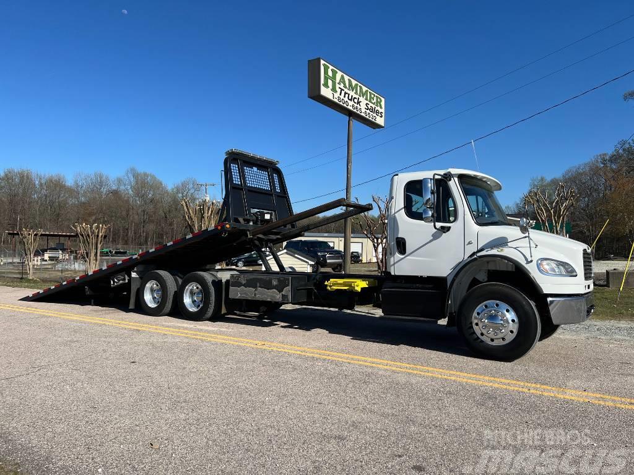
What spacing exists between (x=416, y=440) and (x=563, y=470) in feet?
3.21

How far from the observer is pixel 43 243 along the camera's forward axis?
67500mm

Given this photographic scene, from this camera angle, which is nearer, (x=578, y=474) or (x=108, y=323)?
(x=578, y=474)

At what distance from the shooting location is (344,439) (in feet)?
11.3

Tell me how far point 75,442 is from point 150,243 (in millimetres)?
77050

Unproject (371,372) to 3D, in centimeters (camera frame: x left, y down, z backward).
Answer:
(-63, 157, -532)

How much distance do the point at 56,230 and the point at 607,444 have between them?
77.2 meters

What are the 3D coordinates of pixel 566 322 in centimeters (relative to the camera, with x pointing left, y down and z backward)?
(-309, 105, -566)

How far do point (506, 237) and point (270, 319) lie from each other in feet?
16.8

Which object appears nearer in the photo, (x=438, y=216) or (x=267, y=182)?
(x=438, y=216)

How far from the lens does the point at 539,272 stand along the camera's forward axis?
5746 mm

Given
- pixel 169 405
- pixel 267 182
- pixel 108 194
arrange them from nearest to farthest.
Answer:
pixel 169 405 < pixel 267 182 < pixel 108 194

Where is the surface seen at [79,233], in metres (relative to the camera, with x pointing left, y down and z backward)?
(10.83, -0.18, -20.84)

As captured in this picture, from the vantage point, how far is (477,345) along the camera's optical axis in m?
5.92

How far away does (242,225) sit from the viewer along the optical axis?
8883 mm

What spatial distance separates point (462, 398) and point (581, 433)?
105cm

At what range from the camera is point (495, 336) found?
5836 millimetres

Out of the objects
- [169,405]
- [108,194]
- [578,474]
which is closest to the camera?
[578,474]

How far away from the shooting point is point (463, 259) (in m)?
6.44

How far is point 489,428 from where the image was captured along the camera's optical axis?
12.0 feet

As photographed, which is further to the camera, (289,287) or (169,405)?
(289,287)

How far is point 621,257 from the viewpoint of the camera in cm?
5375

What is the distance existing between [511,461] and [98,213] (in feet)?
251
